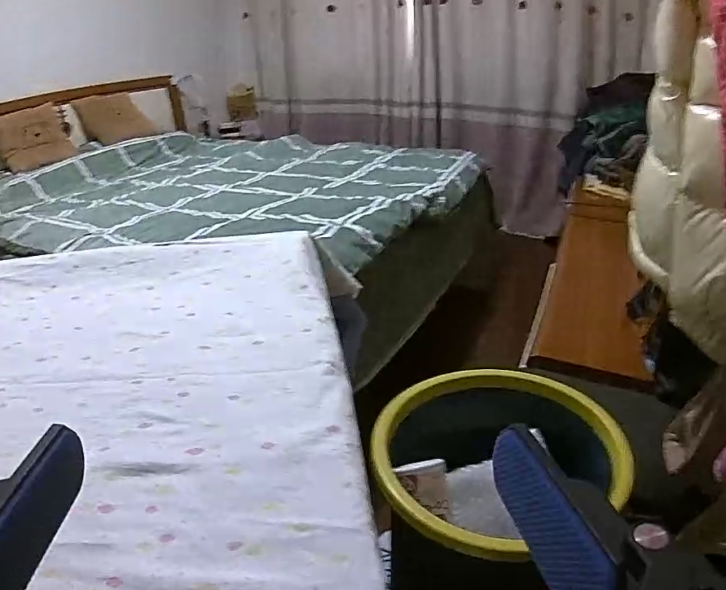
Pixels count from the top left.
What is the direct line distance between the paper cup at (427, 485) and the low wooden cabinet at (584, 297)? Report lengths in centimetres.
~72.2 cm
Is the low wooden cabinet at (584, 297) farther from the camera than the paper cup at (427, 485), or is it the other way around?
the low wooden cabinet
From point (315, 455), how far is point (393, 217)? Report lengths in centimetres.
~110.5 cm
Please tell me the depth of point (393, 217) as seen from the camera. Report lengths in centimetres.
~138.0 cm
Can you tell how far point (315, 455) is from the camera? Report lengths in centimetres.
~32.9 cm
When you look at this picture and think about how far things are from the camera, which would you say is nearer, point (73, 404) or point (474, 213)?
point (73, 404)
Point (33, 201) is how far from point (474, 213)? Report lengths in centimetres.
~188.8 cm
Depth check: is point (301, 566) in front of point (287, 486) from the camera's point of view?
yep
